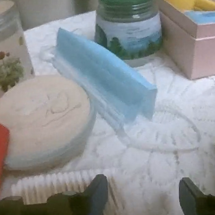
Query: How far is the green-lidded jar at x=127, y=29 from where the picture was taken? Tell me briefly.
Result: 27.1 centimetres or so.
Query: Let me check the distance from the spot at pixel x=73, y=121 to the green-lidded jar at x=127, y=29. Tell me briefly.
Result: Roughly 12.8 centimetres in a straight line.
Query: I need to know: is the spot at pixel x=113, y=68 over 10 centimetres from the camera?
Result: Yes
Query: What's the camera depth reading for the spot at pixel x=73, y=121? Answer in a sentence.
Result: I'd estimate 20.0 centimetres.
